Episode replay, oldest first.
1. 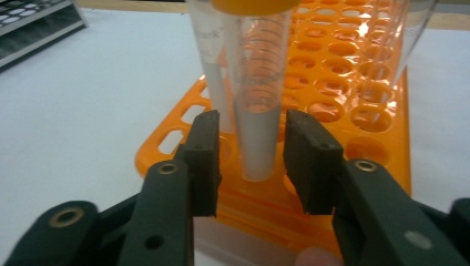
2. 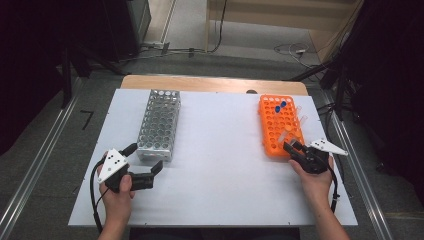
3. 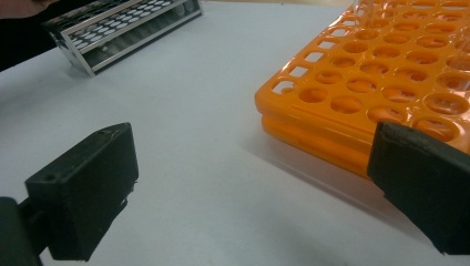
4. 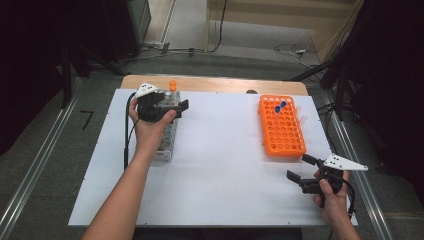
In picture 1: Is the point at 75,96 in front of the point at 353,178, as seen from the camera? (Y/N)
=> N.
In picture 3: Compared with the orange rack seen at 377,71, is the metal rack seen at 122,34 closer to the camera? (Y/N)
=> N.
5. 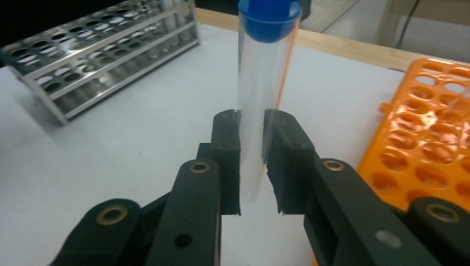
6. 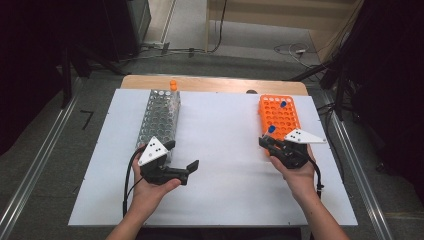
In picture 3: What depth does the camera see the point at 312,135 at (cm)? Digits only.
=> 16.3
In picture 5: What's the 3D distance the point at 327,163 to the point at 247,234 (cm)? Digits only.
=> 13.5
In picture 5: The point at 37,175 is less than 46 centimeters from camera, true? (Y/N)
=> Y.
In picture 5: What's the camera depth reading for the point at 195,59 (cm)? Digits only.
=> 38.3
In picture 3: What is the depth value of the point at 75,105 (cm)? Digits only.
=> 32.1
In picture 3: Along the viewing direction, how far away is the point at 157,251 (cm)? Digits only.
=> 15.7
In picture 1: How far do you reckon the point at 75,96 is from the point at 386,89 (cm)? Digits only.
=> 28.2
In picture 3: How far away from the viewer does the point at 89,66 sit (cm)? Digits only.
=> 36.4
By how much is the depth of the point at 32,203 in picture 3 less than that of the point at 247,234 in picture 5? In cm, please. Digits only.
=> 13.5
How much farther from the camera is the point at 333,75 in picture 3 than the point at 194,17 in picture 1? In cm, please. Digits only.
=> 9.0
